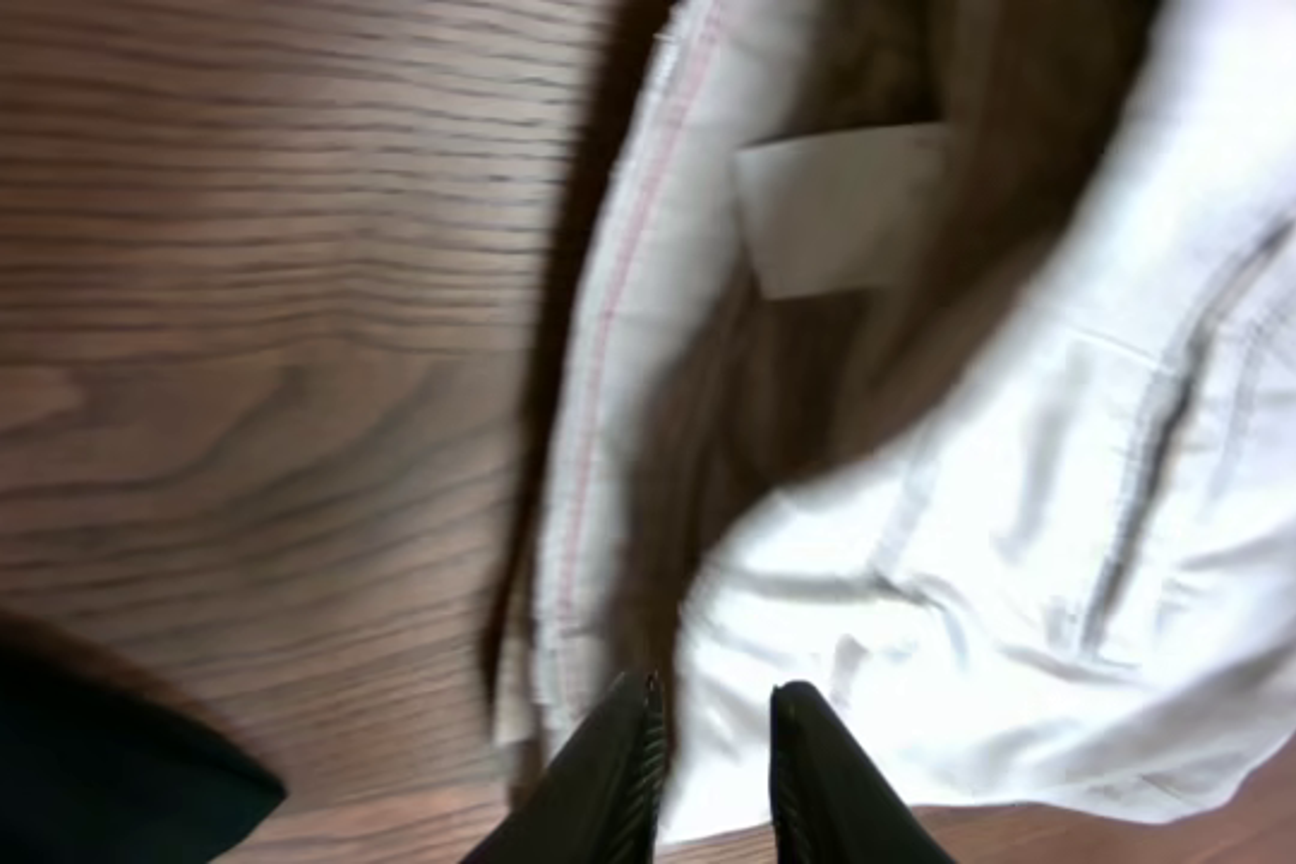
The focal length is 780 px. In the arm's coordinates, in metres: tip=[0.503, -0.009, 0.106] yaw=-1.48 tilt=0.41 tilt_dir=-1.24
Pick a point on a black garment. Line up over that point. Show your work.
Black garment: pixel (99, 781)
Where the gripper would land: (543, 418)
Offset right in the picture ≈ -0.107 m
Offset up in the picture ≈ -0.071 m
Picture right, in the arm's axes = (cos(yaw), sin(yaw)) = (cos(-1.48), sin(-1.48)) = (0.091, -0.996)
Picture up, in the arm's axes = (-sin(yaw), cos(yaw)) = (0.996, 0.091)
Move = offset right × picture right + offset up × picture up = -0.107 × (0.091, -0.996) + (-0.071) × (0.996, 0.091) = (-0.080, 0.100) m
Target = tip + move = (0.503, -0.009) + (-0.080, 0.100) = (0.423, 0.091) m
Distance to move = √((-0.080)² + 0.100²) = 0.128 m
Already lined up (within 0.02 m)? 0.128 ≥ 0.02, so no
